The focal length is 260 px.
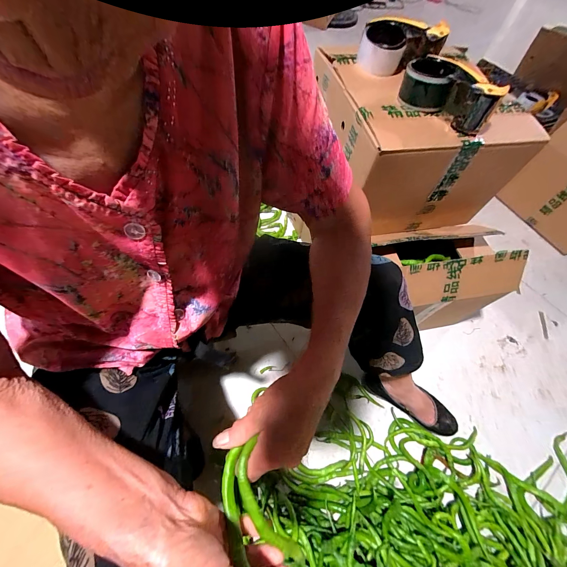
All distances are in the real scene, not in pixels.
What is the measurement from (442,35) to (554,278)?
0.918 meters

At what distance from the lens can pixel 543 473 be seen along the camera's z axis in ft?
2.098

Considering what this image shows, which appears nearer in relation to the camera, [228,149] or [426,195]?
[228,149]

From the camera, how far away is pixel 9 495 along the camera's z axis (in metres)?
0.197

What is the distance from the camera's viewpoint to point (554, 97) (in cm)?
132.2

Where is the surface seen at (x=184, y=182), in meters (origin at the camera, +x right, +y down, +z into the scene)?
(-0.086, -0.088, 0.231)

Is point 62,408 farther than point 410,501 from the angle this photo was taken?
No

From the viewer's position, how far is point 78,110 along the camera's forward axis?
16.2cm

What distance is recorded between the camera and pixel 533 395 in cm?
72.8

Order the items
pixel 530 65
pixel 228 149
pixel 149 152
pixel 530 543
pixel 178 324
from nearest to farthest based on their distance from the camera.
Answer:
1. pixel 149 152
2. pixel 228 149
3. pixel 178 324
4. pixel 530 543
5. pixel 530 65

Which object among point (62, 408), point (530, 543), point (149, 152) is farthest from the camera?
point (530, 543)

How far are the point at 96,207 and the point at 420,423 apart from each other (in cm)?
76.5

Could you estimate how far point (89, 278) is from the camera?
0.818ft

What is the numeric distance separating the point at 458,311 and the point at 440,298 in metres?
0.167

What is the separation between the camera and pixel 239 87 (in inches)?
8.23

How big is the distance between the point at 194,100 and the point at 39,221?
0.470 ft

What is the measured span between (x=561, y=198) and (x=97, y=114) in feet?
4.438

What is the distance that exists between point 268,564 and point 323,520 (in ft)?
1.268

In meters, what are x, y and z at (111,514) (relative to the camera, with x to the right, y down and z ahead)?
(-0.127, 0.170, 0.195)

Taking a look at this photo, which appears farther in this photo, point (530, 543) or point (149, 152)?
point (530, 543)

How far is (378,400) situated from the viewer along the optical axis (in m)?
0.693

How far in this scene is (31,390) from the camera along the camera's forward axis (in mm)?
249

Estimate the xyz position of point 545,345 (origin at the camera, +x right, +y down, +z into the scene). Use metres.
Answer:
(0.808, 0.190, 0.814)
